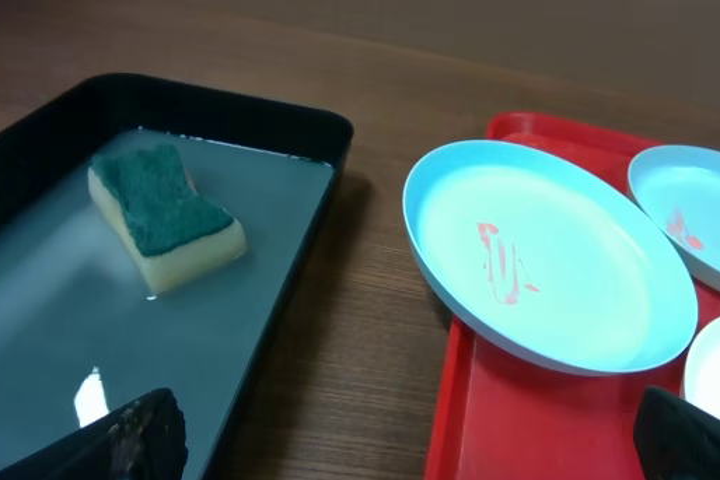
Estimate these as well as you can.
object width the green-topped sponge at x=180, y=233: 4 cm
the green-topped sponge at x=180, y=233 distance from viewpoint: 23 cm
